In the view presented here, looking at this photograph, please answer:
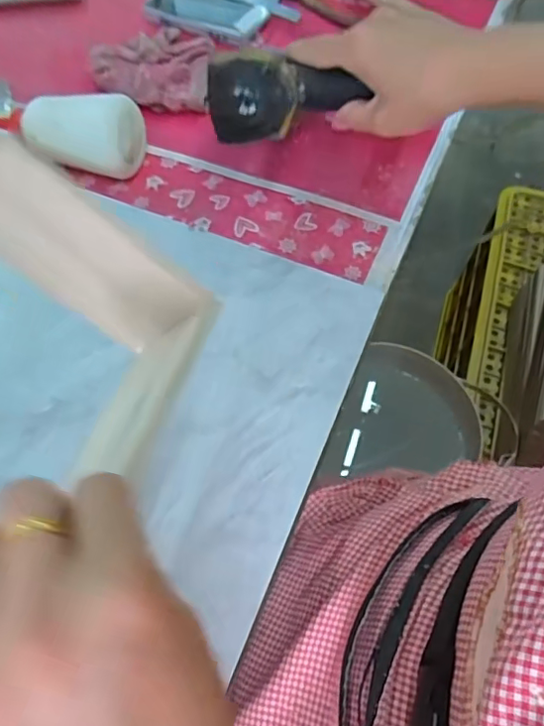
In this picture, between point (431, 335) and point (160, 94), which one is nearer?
point (160, 94)

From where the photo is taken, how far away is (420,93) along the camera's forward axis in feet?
1.277

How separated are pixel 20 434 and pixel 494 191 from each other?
4.744 ft

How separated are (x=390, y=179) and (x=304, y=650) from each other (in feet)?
1.340

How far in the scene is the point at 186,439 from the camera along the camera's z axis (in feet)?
1.227

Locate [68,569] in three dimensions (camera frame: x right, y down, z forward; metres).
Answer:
(-0.060, 0.062, 0.160)

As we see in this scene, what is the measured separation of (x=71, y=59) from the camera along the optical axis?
0.632 metres

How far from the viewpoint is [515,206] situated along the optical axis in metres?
1.054

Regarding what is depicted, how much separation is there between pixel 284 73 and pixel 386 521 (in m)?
0.330

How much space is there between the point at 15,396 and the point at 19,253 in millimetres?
140

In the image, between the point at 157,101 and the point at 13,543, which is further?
the point at 157,101

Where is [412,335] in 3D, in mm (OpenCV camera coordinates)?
(329, -60, 1301)

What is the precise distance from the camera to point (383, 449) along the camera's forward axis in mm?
1171

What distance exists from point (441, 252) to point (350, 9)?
3.005 feet

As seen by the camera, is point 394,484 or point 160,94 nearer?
point 394,484

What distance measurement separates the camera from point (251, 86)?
415 mm

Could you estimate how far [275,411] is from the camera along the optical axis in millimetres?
390

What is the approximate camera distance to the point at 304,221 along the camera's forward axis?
0.498 meters

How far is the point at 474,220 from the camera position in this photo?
1513mm

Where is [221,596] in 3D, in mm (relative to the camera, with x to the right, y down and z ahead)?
(-31, 143, 326)

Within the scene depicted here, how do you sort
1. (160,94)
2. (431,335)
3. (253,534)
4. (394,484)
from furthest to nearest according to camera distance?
(431,335) > (160,94) > (394,484) > (253,534)

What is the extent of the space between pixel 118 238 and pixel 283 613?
0.273 meters

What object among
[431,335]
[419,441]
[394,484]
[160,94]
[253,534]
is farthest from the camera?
[431,335]
